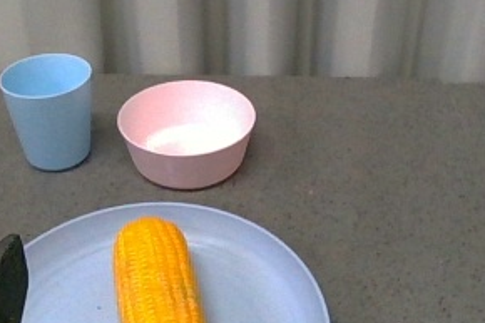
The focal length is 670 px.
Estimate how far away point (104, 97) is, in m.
0.702
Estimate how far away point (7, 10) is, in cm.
69.9
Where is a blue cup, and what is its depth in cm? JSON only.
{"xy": [47, 106], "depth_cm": 53.8}
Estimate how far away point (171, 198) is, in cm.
55.3
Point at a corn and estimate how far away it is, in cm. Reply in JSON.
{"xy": [161, 318], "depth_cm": 38.2}
